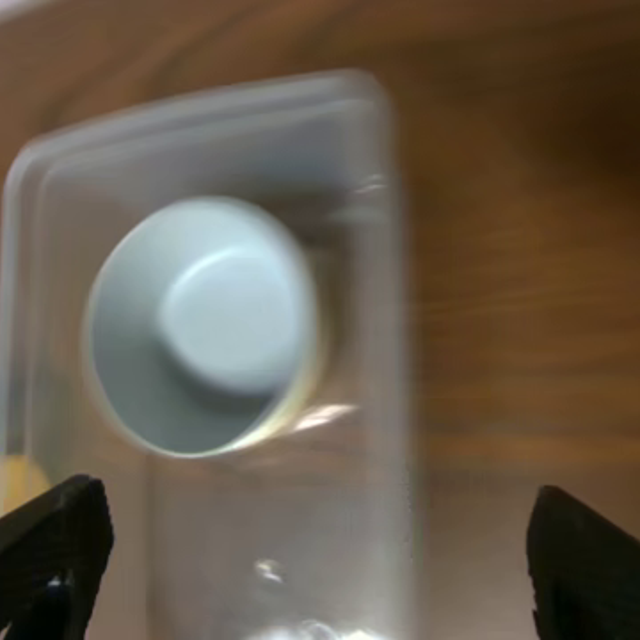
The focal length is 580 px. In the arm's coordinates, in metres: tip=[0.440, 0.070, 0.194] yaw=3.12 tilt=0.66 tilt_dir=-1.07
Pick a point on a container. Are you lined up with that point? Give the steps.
Container: at (264, 552)
Where the gripper would land if lowered straight down: (463, 440)
Gap right in the picture ≈ -0.108 m
Gap up in the picture ≈ -0.064 m
Picture right, in the arm's axes = (cos(yaw), sin(yaw)) = (cos(3.12), sin(3.12)) = (-1.000, 0.022)
Picture up, in the arm's axes = (-sin(yaw), cos(yaw)) = (-0.022, -1.000)
Move = gap right * picture right + gap up * picture up = -0.108 * (-1.000, 0.022) + (-0.064) * (-0.022, -1.000) = (0.109, 0.062) m
Goal = tip + move = (0.440, 0.070) + (0.109, 0.062) = (0.549, 0.132) m
Distance to move = sqrt(0.109^2 + 0.062^2) = 0.125 m
Lined up (within 0.02 m)? 0.125 >= 0.02, so no
